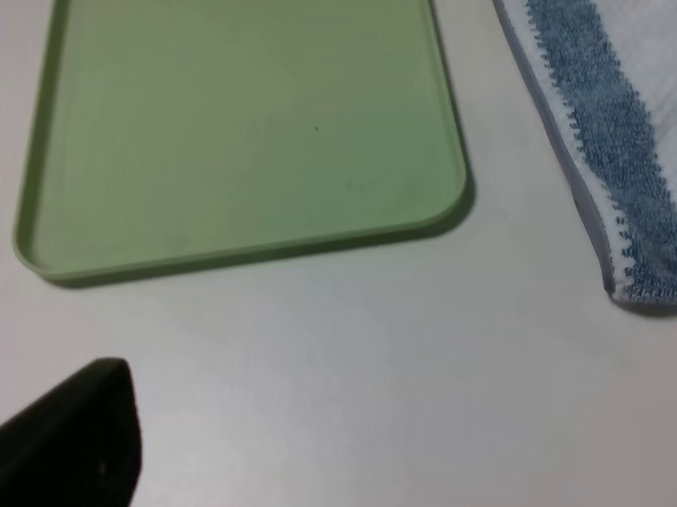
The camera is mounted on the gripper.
Q: How big is the sideways gap from the hand to the green tray at 245,99, and which way?
A: left: 92mm
Q: The green tray at 245,99: how far in front of the fingers, along the direction the hand points?
A: 361mm
